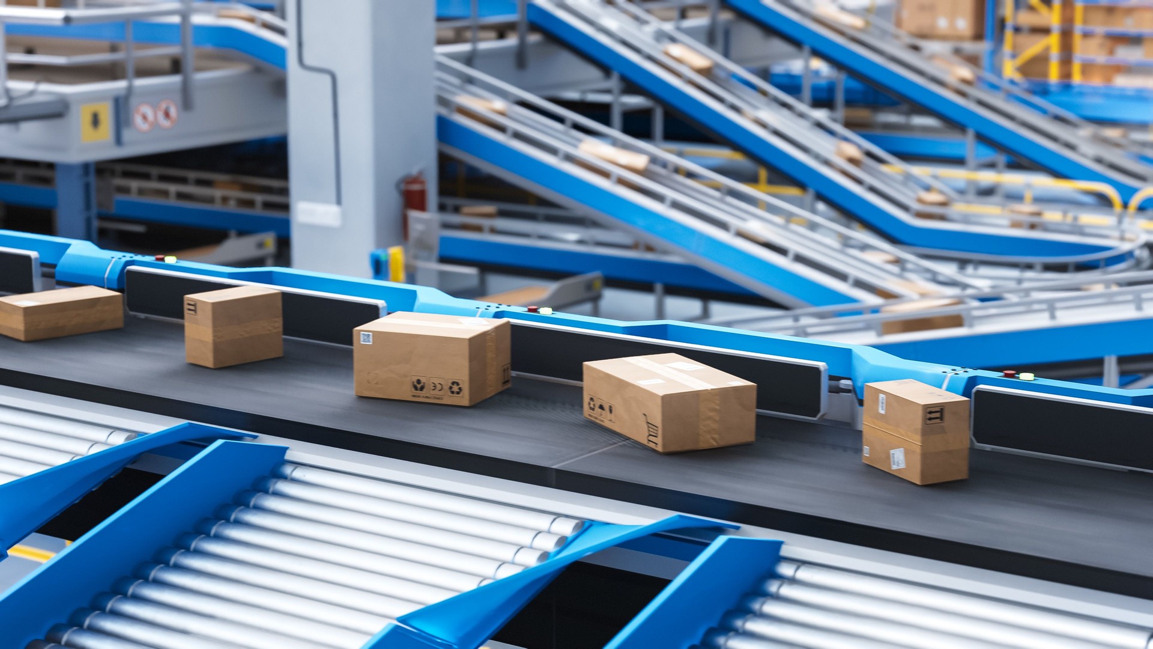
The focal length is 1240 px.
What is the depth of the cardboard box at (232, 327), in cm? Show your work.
Endpoints: (184, 327), (282, 327)
Actual size ~ 33.3 cm
Apparent size = 282 - 184 = 98 px
Distance = focal length * actual size / apparent size = 1240 * 33.3 / 98 = 421.3 cm
